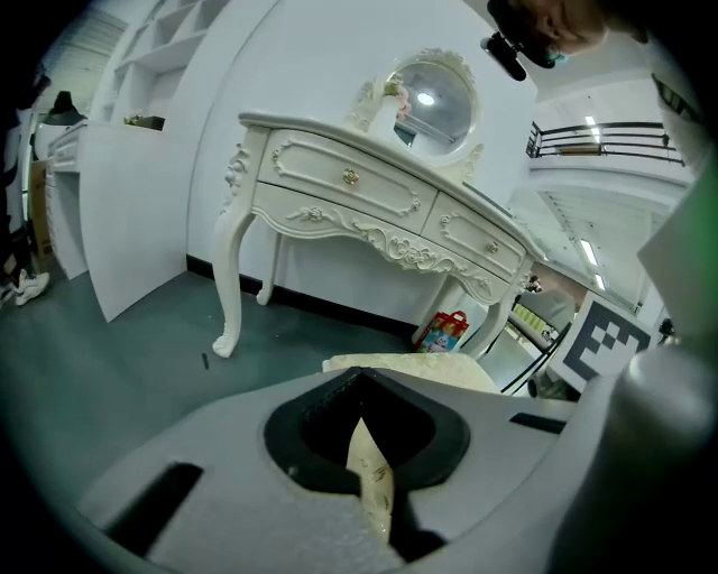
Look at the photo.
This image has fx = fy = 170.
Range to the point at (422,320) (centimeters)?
Estimated at 97.2 cm.
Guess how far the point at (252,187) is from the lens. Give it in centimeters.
Its depth is about 31.8 cm.
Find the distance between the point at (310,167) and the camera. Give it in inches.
Roughly 11.4 in from the viewpoint.
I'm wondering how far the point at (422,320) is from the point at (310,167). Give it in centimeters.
Best guess: 94.9 cm.
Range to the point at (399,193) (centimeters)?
Depth: 34.4 cm.
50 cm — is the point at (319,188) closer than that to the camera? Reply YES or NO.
YES.
